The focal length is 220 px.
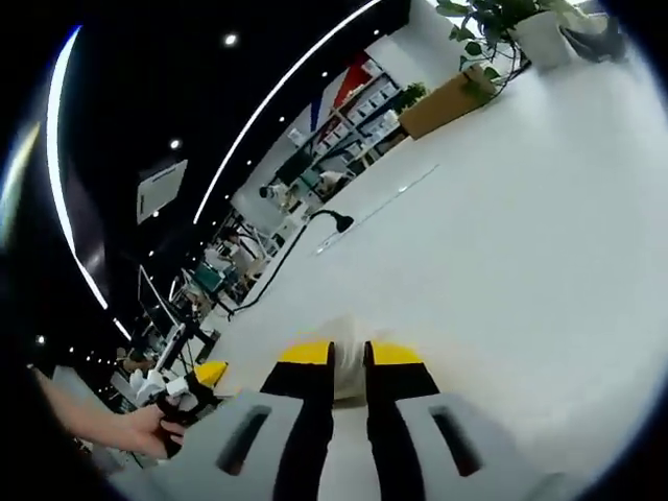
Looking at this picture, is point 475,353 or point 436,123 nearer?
point 475,353

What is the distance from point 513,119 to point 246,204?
6960 mm

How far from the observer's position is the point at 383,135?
278.4cm

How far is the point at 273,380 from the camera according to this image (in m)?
0.070

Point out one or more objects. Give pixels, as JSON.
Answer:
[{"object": "black cable", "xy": [277, 269]}]

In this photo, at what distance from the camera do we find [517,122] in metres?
0.201

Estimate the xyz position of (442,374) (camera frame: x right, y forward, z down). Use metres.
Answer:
(0.048, 0.089, 0.066)

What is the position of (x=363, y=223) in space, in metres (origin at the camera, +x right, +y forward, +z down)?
(0.029, 0.364, -0.031)

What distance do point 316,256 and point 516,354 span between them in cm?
38.4

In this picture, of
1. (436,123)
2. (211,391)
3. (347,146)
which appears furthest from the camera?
(347,146)

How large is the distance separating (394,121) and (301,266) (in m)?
2.966

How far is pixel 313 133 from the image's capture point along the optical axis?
557.3cm

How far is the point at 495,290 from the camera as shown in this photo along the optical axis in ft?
0.331

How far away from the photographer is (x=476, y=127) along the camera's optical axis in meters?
0.303

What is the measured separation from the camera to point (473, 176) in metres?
0.205

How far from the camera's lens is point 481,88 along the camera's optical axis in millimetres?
346

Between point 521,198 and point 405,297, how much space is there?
0.120 m

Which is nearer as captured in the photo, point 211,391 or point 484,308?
point 484,308
